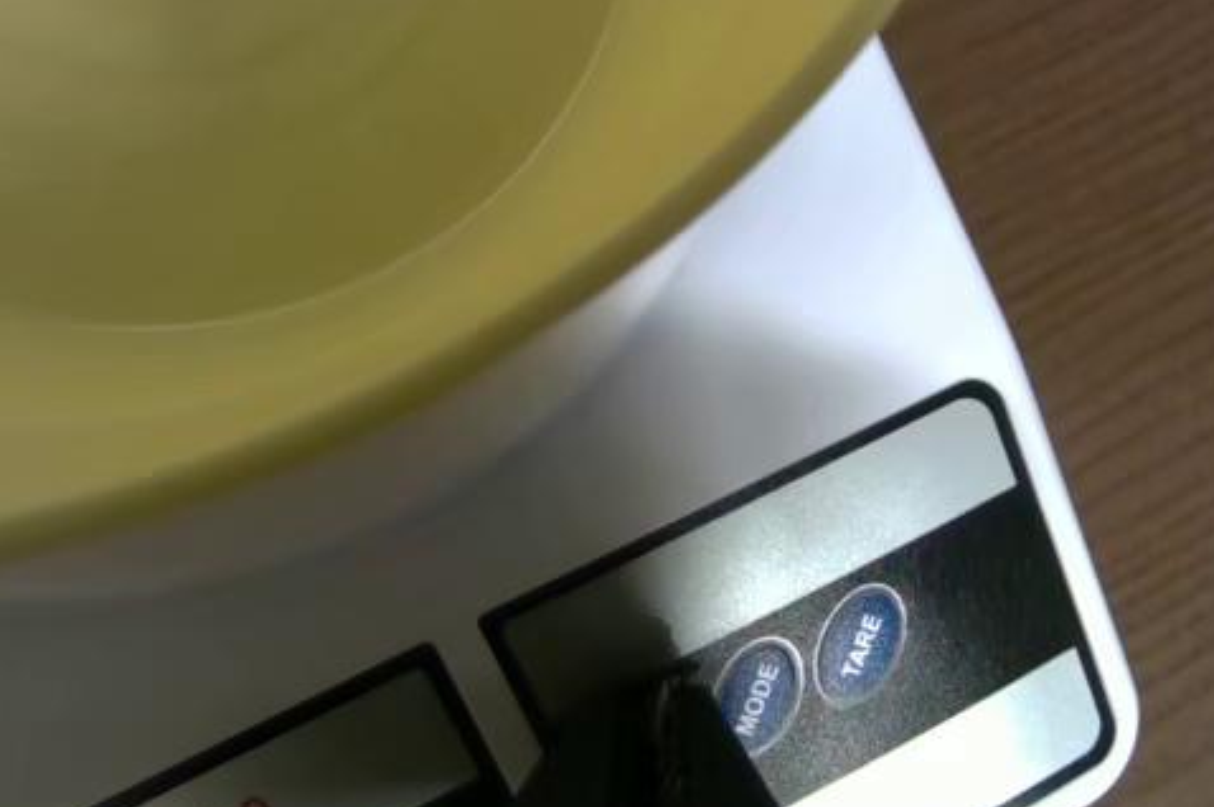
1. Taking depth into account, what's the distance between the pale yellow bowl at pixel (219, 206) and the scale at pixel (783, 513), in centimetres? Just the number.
6.7
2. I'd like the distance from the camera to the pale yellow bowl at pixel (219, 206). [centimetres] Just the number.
7.7
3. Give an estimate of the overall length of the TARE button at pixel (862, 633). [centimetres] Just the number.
1.6
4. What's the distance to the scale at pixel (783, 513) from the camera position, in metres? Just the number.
0.097
